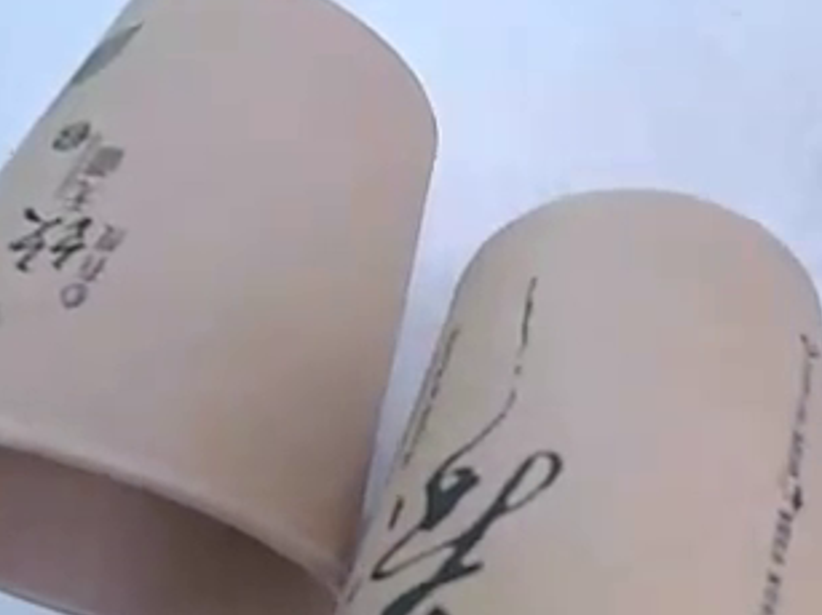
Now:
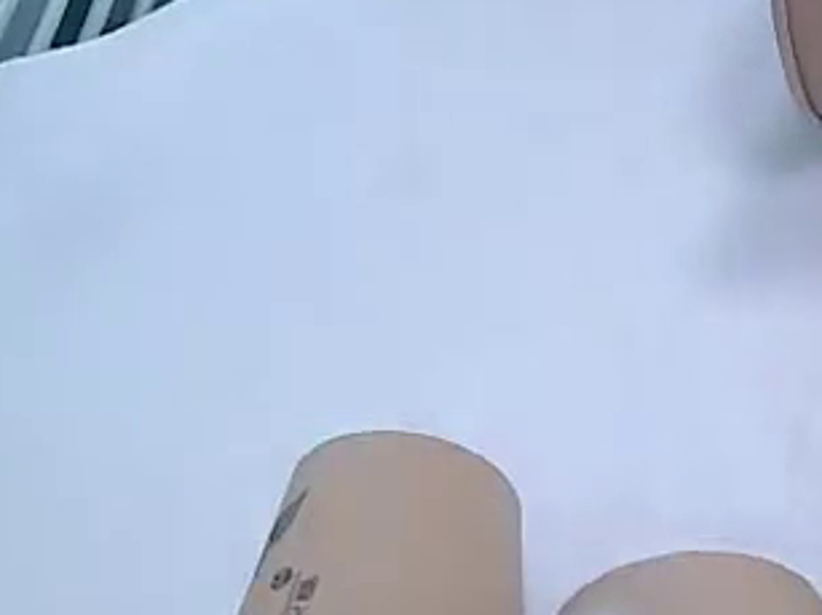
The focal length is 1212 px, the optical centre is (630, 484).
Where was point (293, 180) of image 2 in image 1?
out of view
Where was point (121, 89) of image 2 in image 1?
out of view
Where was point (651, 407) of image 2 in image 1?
[642, 65]
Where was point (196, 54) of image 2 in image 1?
out of view
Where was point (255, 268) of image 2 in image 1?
out of view
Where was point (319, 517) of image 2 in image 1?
[147, 64]
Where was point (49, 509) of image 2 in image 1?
out of view
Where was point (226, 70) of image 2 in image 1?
out of view
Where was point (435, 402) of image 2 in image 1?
out of view
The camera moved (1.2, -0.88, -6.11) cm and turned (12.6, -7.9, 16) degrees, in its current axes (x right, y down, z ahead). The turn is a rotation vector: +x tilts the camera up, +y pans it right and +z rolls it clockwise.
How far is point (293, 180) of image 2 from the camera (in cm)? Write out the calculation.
In image 1: out of view, so can't triangulate
Estimated depth ≈ 35.5 cm
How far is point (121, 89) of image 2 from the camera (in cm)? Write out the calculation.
In image 1: out of view, so can't triangulate
Estimated depth ≈ 42.2 cm
